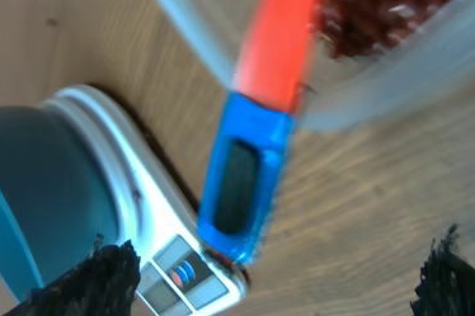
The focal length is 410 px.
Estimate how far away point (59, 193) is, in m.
0.259
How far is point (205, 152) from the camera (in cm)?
27.5
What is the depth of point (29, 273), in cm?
34.3
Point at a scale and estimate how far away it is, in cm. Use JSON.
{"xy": [192, 286], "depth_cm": 31.2}
